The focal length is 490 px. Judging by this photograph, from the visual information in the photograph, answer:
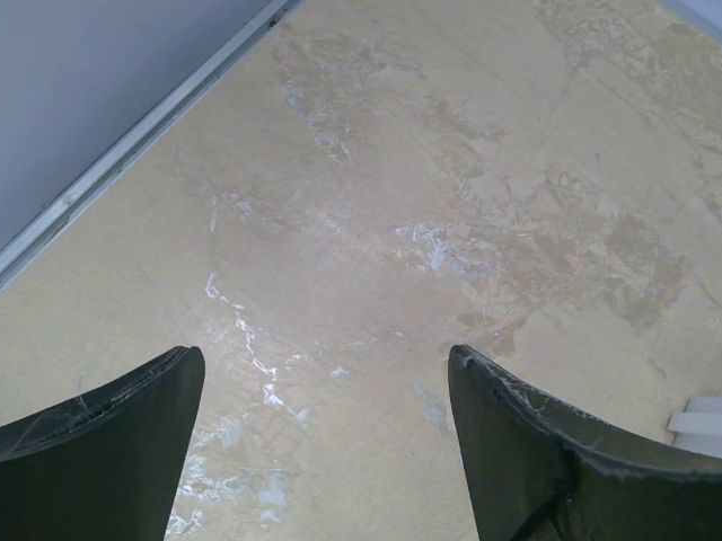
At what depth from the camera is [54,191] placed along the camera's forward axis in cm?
37.1

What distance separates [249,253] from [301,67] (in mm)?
166

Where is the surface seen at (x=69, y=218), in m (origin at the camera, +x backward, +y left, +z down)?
(-0.358, 0.221, -0.040)

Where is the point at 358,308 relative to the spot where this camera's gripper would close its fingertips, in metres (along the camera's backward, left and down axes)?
(-0.204, -0.009, 0.001)

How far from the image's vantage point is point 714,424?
32.7 cm

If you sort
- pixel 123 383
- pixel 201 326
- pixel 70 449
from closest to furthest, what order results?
pixel 70 449 < pixel 123 383 < pixel 201 326

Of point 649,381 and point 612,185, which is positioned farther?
point 612,185

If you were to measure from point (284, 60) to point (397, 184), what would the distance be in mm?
142

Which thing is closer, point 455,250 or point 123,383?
point 123,383

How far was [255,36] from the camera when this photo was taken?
0.42 meters

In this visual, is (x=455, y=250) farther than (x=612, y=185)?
No

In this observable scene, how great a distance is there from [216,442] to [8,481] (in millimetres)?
274

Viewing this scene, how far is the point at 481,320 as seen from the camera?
361 mm

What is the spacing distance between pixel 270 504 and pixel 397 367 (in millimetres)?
123

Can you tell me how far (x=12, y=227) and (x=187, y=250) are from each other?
0.14m

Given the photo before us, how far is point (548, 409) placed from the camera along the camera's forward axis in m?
0.09

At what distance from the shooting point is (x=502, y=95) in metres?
0.42

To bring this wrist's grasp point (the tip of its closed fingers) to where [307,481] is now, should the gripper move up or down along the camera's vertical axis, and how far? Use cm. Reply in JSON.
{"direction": "down", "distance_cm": 11.3}

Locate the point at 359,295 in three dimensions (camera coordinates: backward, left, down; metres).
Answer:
(-0.354, 0.002, 0.019)

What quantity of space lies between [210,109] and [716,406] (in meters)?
0.43

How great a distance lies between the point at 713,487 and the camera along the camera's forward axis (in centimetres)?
4.4

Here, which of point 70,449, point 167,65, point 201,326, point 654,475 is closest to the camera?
point 654,475

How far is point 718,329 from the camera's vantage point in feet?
1.26

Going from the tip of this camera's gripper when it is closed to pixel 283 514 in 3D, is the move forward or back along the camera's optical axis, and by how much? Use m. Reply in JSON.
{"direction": "forward", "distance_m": 0.162}

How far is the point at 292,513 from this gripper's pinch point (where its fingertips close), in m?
0.21

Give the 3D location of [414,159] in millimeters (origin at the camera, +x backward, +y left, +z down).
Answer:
(-390, -43, -89)

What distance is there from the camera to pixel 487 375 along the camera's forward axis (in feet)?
0.37
